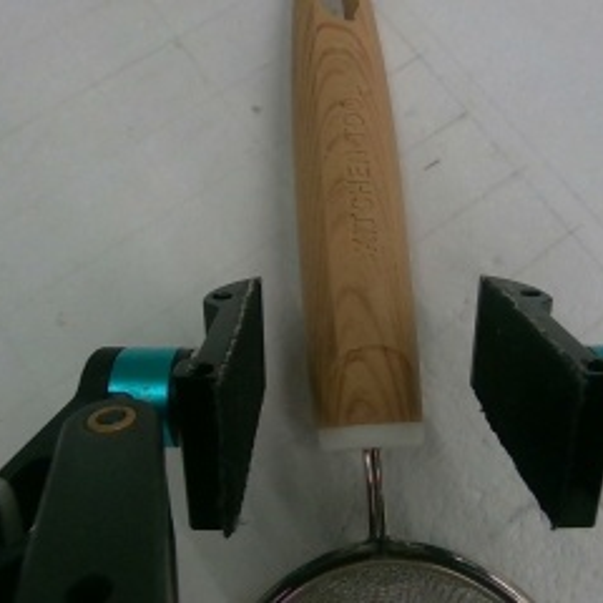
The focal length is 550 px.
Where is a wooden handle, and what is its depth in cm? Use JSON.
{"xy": [347, 187], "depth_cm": 11.0}
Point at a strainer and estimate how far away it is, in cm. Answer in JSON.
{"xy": [393, 571], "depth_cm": 9.8}
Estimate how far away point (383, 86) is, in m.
0.12
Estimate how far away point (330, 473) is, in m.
0.12
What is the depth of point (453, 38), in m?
0.14
